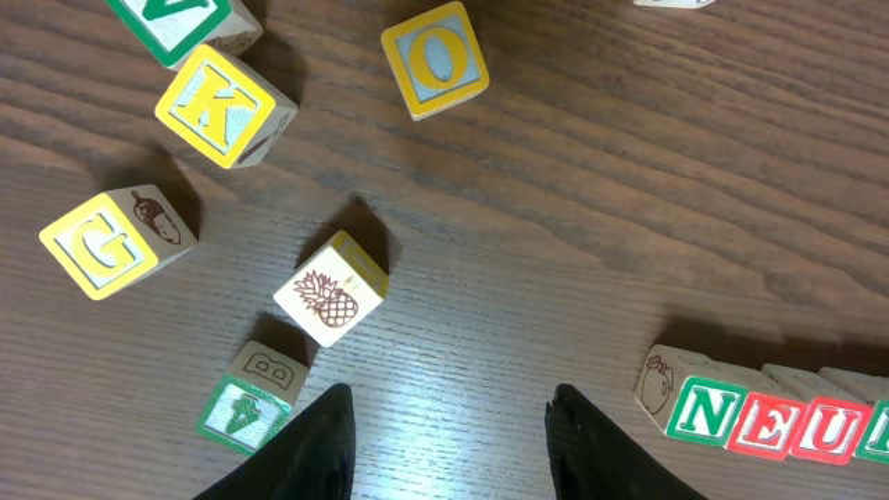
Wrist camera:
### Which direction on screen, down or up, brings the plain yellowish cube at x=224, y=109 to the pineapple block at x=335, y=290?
down

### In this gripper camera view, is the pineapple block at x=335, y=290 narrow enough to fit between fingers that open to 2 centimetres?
nope

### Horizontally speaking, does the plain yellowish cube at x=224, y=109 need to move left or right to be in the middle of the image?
right

